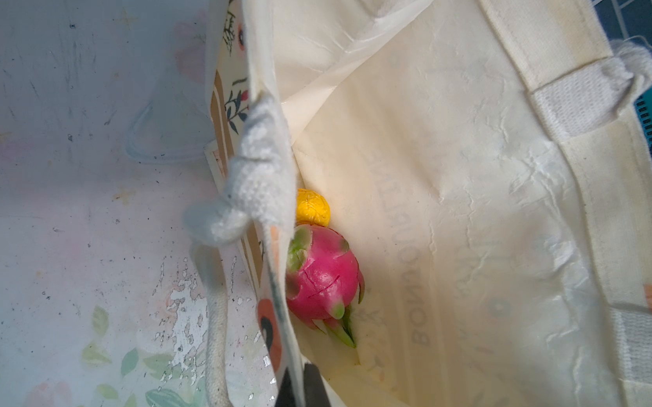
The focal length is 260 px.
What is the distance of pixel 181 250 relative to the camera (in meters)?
0.300

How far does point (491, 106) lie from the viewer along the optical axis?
0.636ft

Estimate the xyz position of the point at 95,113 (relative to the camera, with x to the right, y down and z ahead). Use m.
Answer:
(-0.273, -0.100, 0.291)

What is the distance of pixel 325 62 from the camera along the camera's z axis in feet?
0.606

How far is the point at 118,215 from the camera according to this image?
281mm

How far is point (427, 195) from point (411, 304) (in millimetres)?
100

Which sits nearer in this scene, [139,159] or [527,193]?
[527,193]

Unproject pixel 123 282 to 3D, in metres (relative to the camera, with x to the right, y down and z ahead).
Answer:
(-0.229, 0.084, 0.271)

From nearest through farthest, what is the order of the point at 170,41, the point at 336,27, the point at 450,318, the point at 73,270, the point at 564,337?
the point at 336,27 → the point at 564,337 → the point at 450,318 → the point at 73,270 → the point at 170,41

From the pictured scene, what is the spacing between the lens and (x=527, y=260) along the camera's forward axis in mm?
208

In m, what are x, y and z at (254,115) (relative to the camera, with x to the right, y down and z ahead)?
(-0.020, -0.023, 0.073)

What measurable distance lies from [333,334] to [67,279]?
290mm

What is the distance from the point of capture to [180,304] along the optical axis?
0.950ft

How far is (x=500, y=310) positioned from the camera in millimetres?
217

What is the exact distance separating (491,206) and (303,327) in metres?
0.193

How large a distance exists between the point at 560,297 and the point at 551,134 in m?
0.105

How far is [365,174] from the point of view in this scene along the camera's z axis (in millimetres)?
275

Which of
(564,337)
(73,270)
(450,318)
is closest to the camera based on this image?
(564,337)

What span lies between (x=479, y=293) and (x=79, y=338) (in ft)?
1.292

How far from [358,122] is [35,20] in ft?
1.275

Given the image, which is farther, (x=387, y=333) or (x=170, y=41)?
(x=170, y=41)

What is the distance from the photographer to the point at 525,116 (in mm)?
183

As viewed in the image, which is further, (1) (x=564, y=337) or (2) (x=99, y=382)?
(2) (x=99, y=382)
